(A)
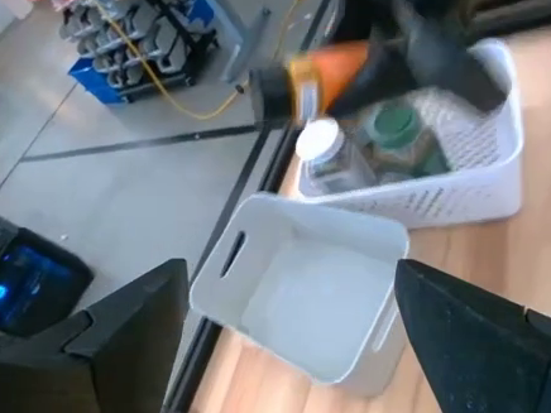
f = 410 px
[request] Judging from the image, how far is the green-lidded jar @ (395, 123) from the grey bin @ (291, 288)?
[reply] The 3D distance between the green-lidded jar @ (395, 123) and the grey bin @ (291, 288) comes to 20.4 cm.
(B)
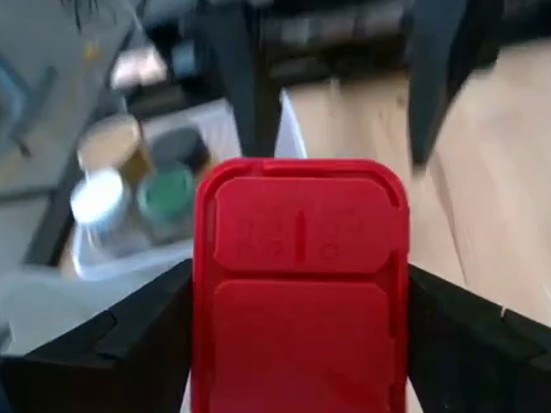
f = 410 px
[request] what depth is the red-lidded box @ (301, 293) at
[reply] The distance between the camera and the red-lidded box @ (301, 293) comes out to 8.6 cm.
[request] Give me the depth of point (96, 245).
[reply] The depth of point (96, 245) is 31.3 cm.
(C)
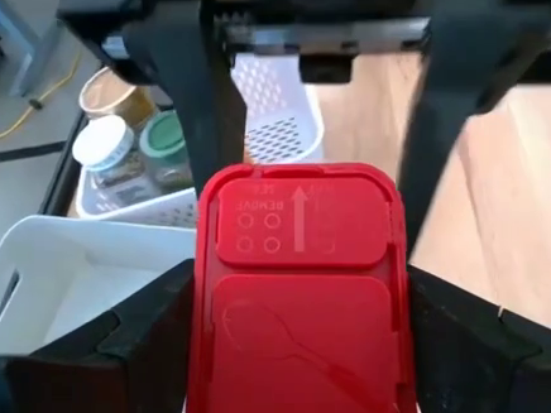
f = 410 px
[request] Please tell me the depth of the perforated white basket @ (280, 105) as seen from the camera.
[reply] The perforated white basket @ (280, 105) has a depth from the camera of 39.2 cm.
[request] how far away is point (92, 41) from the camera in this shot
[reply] The camera sees point (92, 41) at a depth of 14.6 cm.
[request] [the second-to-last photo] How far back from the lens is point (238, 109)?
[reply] Point (238, 109) lies at roughly 16.7 cm from the camera.
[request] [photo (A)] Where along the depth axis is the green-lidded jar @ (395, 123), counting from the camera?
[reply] From the lens, the green-lidded jar @ (395, 123) is about 35.1 cm away.
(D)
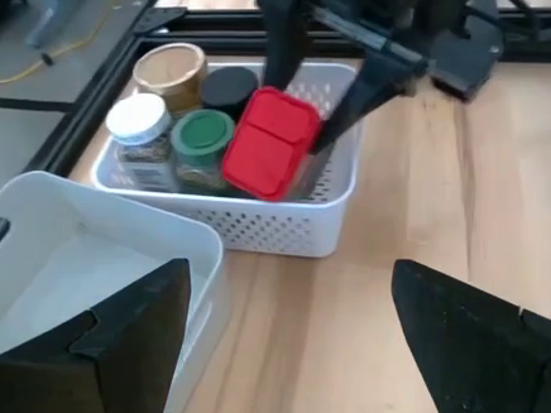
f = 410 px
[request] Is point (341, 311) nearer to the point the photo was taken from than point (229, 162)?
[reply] no
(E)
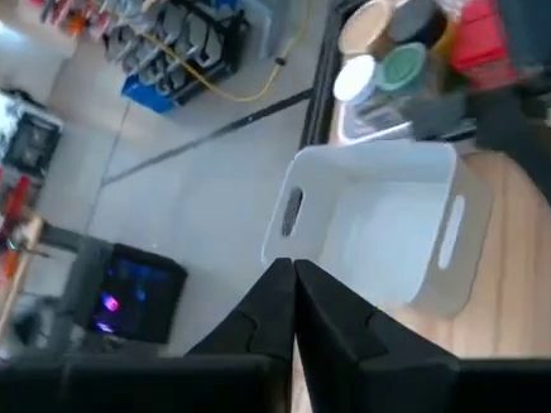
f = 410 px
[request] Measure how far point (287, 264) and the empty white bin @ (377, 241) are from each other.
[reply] Point (287, 264) and the empty white bin @ (377, 241) are 35.1 cm apart.
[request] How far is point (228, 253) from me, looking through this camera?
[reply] The depth of point (228, 253) is 224.7 cm.
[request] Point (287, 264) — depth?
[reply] The distance between the camera and point (287, 264) comes out to 10.1 cm.
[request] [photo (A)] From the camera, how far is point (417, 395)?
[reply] Point (417, 395) is at a depth of 32.5 cm.
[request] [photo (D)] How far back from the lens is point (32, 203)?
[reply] The depth at point (32, 203) is 32.5 cm.
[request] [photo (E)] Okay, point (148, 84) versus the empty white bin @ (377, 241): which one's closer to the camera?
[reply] In the comparison between point (148, 84) and the empty white bin @ (377, 241), the closer to the camera is the empty white bin @ (377, 241).
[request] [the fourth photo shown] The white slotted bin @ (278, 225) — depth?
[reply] Measured from the camera, the white slotted bin @ (278, 225) is 28.6 cm away.
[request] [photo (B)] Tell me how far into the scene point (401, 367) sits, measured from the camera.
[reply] The distance between the lens and point (401, 367) is 8.6 cm.
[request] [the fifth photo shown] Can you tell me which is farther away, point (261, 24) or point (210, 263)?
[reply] Comparing point (210, 263) and point (261, 24), the more distant object is point (261, 24).
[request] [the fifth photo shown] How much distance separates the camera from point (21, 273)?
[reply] Point (21, 273) sits 213.8 cm from the camera.
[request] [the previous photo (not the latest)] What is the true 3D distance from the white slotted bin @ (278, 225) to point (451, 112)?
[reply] Taking depth into account, the white slotted bin @ (278, 225) and point (451, 112) are 24.1 cm apart.
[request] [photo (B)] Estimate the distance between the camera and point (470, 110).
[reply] Judging by eye, point (470, 110) is 41.0 cm from the camera.
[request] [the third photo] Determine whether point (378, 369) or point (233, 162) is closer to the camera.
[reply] Checking point (378, 369) against point (233, 162), the one with less depth is point (378, 369).
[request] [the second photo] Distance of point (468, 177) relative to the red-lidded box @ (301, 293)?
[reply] Between the red-lidded box @ (301, 293) and point (468, 177), the distance is 32.6 cm.
